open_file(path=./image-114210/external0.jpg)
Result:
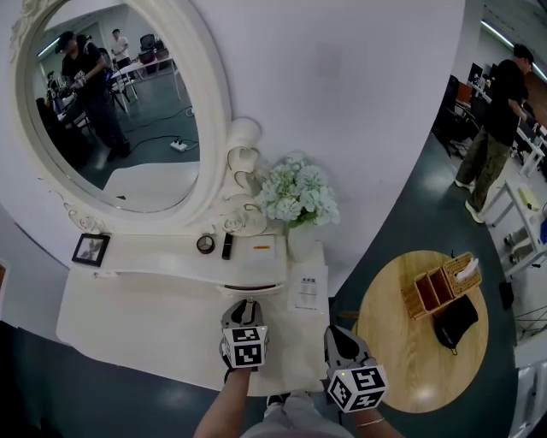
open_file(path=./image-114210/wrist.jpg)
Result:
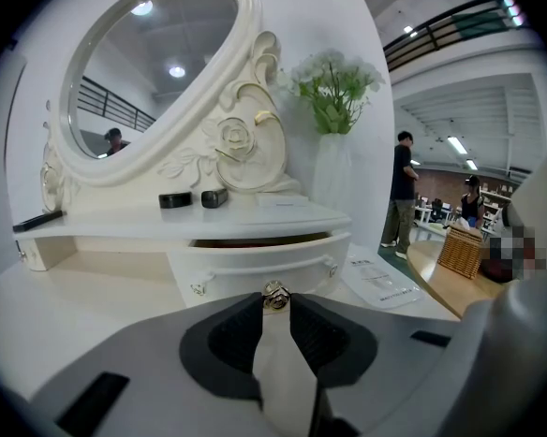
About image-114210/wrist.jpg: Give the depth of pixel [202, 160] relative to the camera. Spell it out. twenty-one centimetres
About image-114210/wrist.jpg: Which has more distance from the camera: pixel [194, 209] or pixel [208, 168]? pixel [208, 168]
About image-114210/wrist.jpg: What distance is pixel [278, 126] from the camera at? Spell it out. twenty-one centimetres
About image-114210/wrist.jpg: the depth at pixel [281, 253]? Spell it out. eleven centimetres
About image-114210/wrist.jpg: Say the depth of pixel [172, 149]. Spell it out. nineteen centimetres
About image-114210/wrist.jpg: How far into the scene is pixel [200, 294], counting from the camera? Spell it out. eleven centimetres
